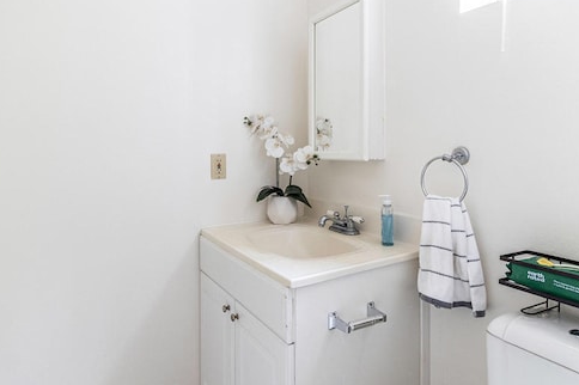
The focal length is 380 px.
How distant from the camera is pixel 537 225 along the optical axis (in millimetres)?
1013

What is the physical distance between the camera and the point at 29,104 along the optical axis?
4.72ft

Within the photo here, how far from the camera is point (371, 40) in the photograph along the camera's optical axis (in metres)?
1.46

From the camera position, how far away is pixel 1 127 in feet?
4.61

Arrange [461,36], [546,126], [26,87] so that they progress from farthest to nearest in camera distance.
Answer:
[26,87] > [461,36] > [546,126]

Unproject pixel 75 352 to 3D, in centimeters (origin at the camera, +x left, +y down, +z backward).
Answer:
(82, 62, -155)

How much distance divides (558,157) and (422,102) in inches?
19.5

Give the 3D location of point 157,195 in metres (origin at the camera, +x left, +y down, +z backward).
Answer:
(0.56, 0.01, -1.66)

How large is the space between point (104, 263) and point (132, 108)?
2.09 feet

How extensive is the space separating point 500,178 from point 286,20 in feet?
4.33

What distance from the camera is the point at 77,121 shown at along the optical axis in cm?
151

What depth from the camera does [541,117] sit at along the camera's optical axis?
985 mm

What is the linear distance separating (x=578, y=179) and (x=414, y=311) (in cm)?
65

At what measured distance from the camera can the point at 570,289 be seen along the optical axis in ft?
2.63

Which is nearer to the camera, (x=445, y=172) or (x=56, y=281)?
(x=445, y=172)

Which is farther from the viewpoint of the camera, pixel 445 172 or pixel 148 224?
pixel 148 224

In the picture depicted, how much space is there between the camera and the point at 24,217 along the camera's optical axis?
1450 mm

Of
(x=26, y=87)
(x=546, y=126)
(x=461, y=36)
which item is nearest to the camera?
(x=546, y=126)

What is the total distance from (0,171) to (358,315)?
1323mm

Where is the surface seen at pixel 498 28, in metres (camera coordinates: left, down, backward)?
(-0.62, -0.48, -1.07)

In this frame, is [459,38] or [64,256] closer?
[459,38]

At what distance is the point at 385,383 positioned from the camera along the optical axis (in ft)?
4.02

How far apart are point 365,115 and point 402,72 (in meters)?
0.21
